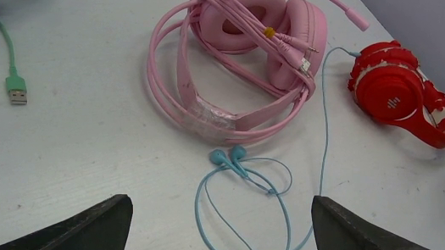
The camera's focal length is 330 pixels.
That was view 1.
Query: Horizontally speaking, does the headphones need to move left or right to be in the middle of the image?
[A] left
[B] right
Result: [A]
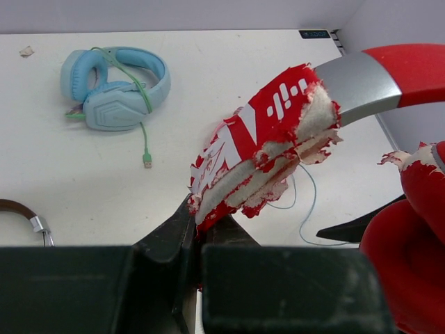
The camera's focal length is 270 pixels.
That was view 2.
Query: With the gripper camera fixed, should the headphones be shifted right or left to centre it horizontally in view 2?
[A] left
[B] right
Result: [B]
